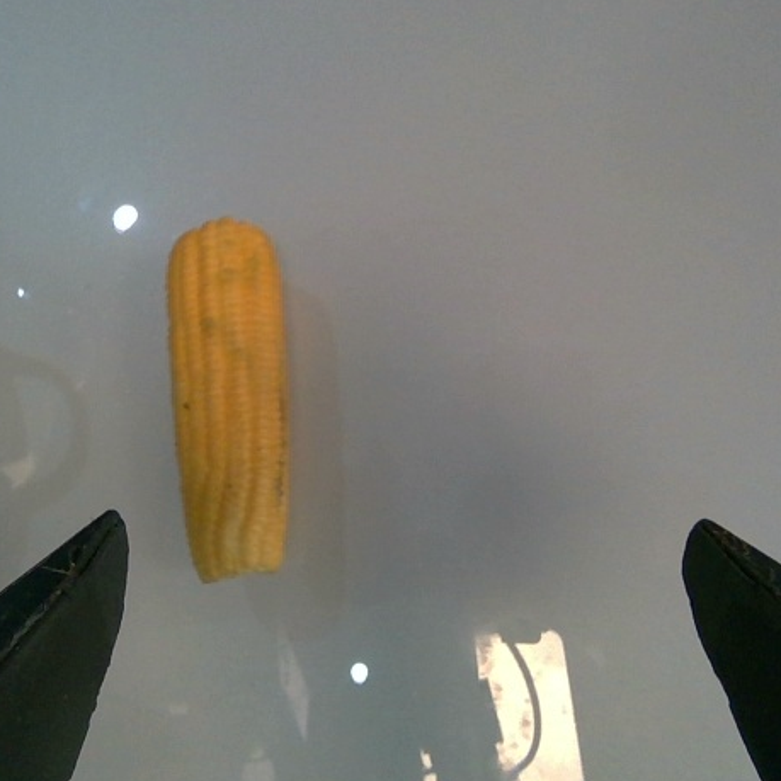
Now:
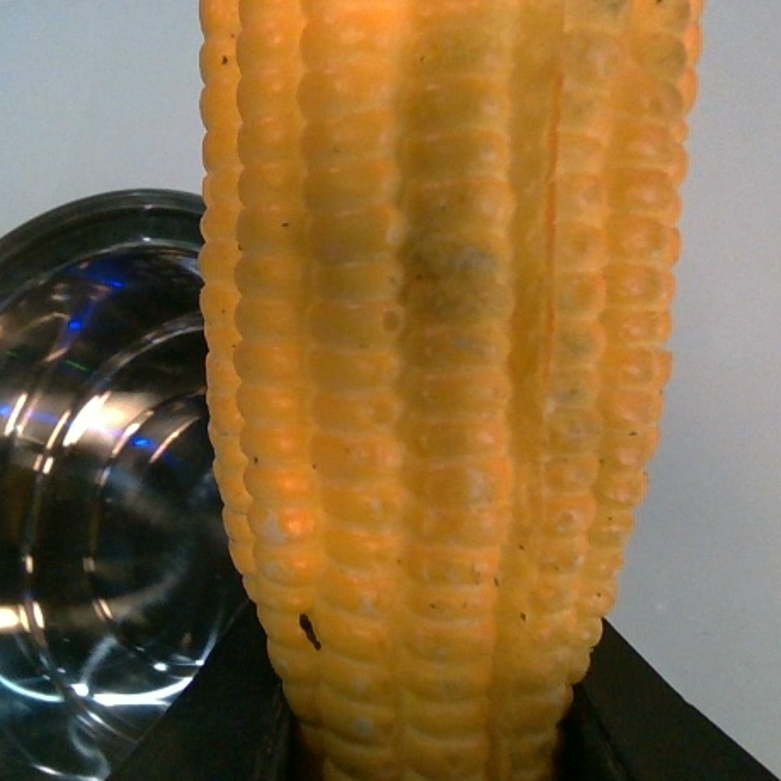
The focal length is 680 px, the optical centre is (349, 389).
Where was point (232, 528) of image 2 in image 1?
moved
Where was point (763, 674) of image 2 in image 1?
[96, 302]
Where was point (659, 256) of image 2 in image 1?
moved
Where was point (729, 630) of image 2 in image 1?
[72, 282]
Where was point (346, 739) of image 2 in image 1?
moved
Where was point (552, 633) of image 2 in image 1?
moved
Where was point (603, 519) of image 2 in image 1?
moved
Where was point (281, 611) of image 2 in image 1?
moved
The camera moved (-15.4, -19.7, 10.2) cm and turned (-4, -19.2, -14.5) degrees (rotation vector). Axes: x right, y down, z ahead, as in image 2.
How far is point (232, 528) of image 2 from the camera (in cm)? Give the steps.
Match in image 1: it moved, so can't triangulate
Depth by eye ≈ 6.8 cm
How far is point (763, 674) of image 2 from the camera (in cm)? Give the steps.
Match in image 1: (96, 302)
Lens distortion: small
With the camera's turn undone = (96, 302) rotated by (4, 19.2, 14.5) degrees = (365, 230)
Disparity in y = 230 - 674 = -444 px
Pixels from centre = 230 - 389 = -159 px
Depth = (focal length × move down - pixels from centre × move ahead) / disparity = (680 × (-19.7) - (-159) × 10.2) / (-444) = (-13396 - (-1621.8)) / (-444) = -11774.2 / (-444) = 26.5 cm
